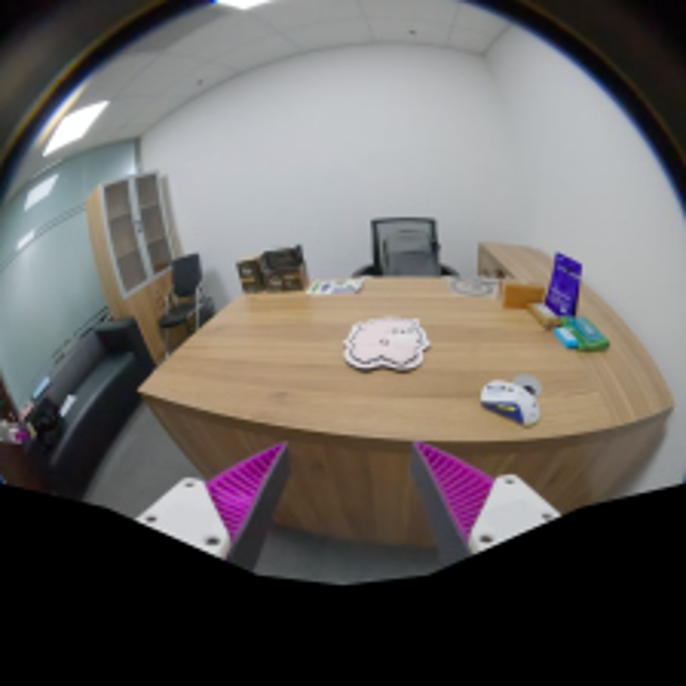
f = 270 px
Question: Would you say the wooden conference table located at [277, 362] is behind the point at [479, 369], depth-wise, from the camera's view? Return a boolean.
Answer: true

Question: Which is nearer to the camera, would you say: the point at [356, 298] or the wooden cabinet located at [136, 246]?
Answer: point at [356, 298]

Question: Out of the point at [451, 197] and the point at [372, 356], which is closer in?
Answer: point at [372, 356]

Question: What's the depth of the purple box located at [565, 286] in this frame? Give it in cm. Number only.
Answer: 58.3

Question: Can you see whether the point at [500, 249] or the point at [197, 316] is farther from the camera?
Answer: point at [197, 316]

